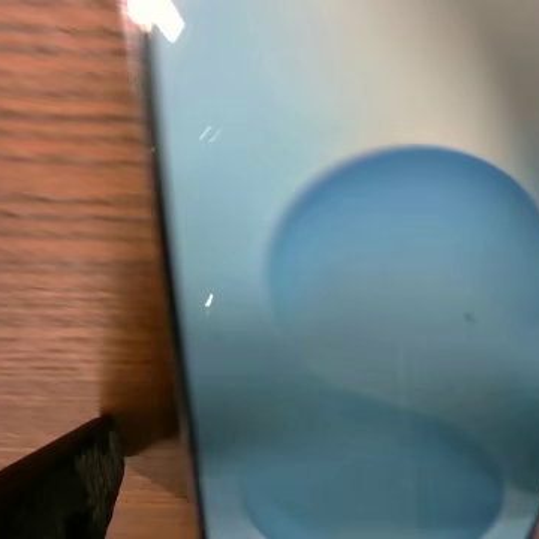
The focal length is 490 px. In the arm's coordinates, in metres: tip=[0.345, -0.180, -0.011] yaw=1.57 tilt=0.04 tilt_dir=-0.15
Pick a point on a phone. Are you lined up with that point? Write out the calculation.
Phone: pixel (434, 159)
Spot straight below the gripper: (338, 442)
Gap right in the image ≈ 0.013 m
Gap up in the image ≈ 0.057 m
Image right, in the arm's axes = (cos(yaw), sin(yaw)) = (cos(1.57), sin(1.57)) = (0.001, 1.000)
Image up, in the arm's axes = (-sin(yaw), cos(yaw)) = (-1.000, 0.001)
Move = gap right * image right + gap up * image up = 0.013 * (0.001, 1.000) + 0.057 * (-1.000, 0.001) = (-0.057, 0.013) m
Target = tip + move = (0.345, -0.180) + (-0.057, 0.013) = (0.288, -0.167) m
Length of the move = sqrt((-0.057)^2 + 0.013^2) = 0.058 m
Lined up (within 0.02 m)? 0.058 >= 0.02, so no
